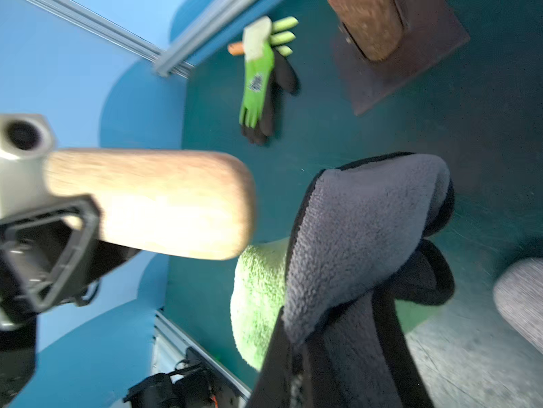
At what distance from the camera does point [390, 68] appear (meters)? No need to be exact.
Approximately 0.29 m.
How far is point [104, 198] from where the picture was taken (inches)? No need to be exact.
Close to 6 in.
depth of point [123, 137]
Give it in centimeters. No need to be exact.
Estimated at 71 cm.
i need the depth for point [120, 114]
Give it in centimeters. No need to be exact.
Point [120, 114] sits about 70 cm away.
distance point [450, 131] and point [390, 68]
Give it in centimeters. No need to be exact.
About 11 cm.
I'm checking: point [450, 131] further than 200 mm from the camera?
Yep
